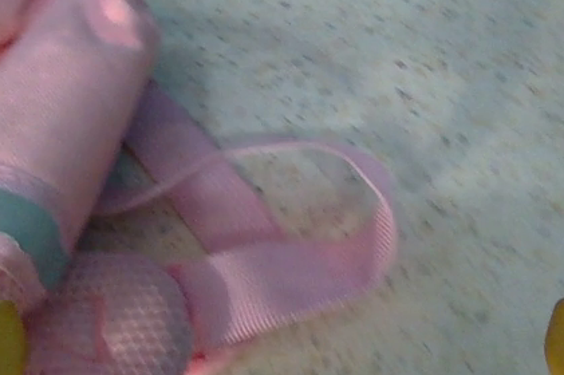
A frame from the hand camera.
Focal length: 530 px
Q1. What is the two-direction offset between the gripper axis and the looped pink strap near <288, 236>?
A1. 0.2 cm right / 3.6 cm down

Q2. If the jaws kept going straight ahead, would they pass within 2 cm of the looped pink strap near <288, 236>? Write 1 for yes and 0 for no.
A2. 0

